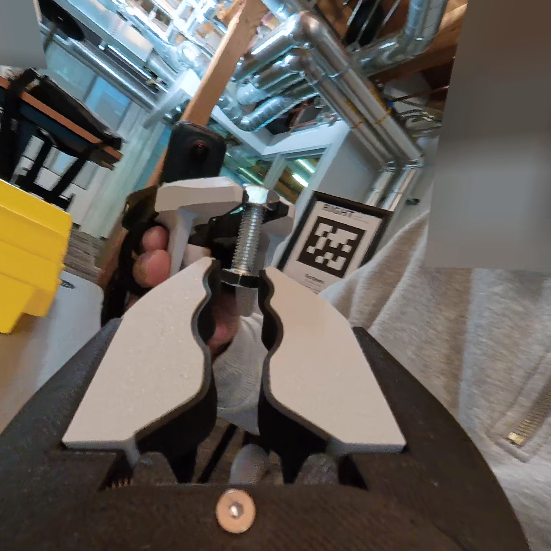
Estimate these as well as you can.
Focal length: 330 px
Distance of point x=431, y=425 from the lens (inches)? 2.7
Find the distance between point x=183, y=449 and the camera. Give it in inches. 2.7
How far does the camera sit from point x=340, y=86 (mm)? 2652
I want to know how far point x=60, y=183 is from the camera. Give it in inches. 53.8
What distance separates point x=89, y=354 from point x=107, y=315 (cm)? 14.0
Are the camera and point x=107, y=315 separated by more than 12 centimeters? Yes.
